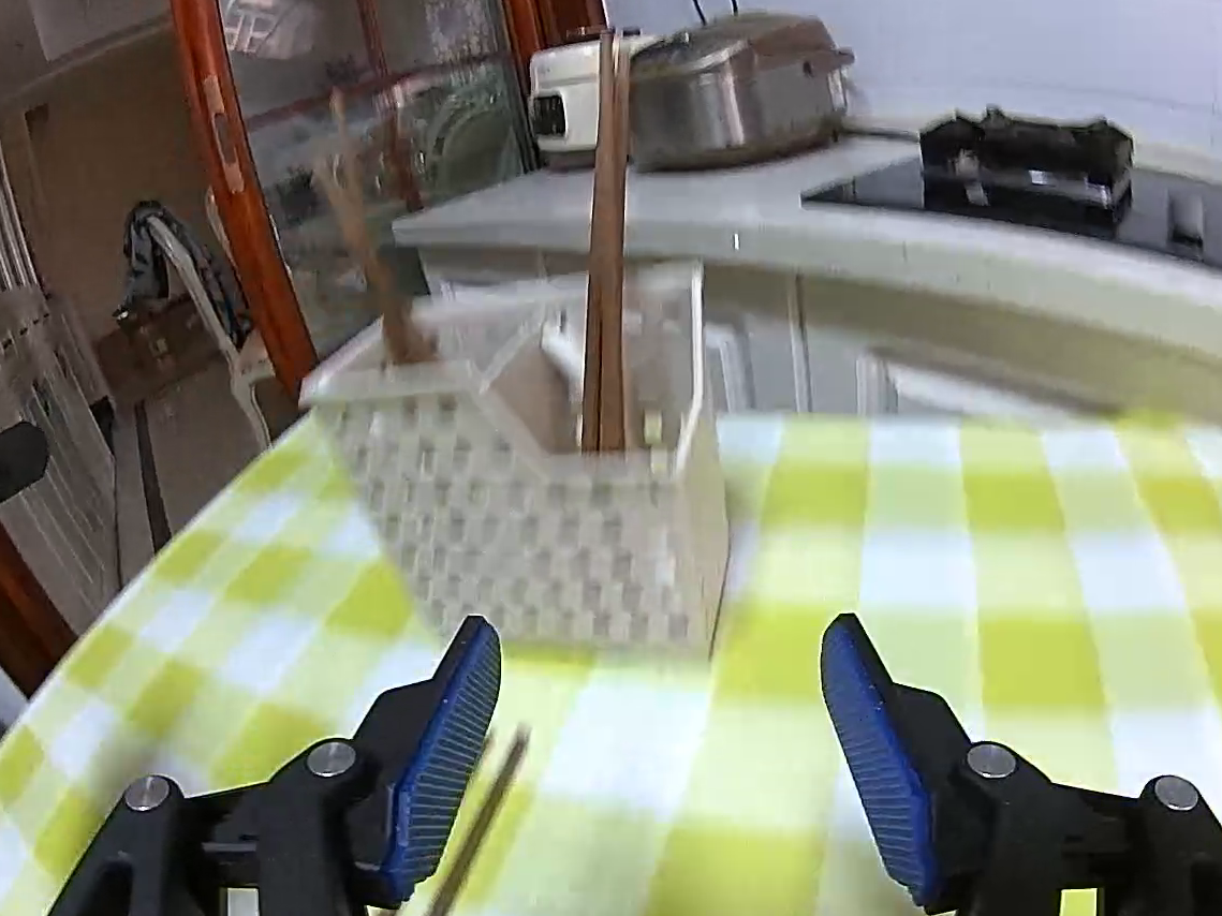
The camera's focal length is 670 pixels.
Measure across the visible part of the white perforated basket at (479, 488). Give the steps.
Physical size ≈ 15.9 cm
Opposite edges: (496, 287), (534, 639)
Apparent size = √((534 - 496)² + (639 - 287)²) = 354 px
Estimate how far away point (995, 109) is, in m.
0.64
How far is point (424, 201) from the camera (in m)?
1.22
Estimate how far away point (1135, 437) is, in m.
0.35
